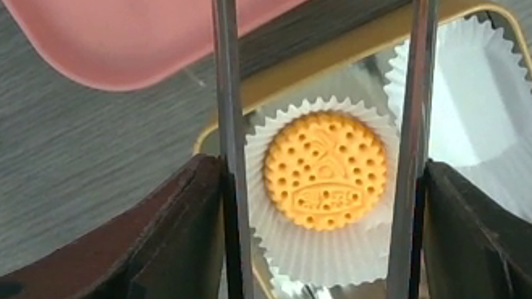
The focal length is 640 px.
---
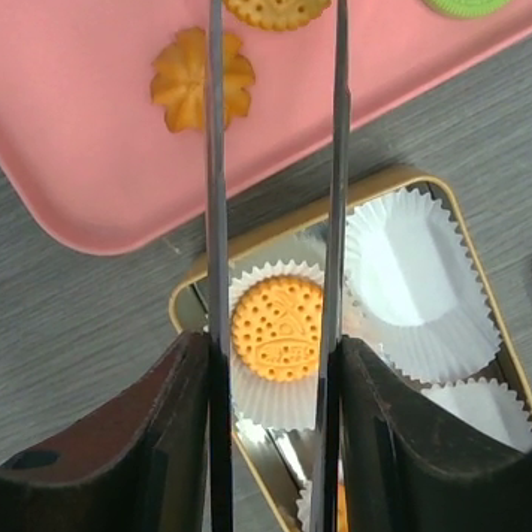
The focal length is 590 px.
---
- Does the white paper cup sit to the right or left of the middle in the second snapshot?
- right
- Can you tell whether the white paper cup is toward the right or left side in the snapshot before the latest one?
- right
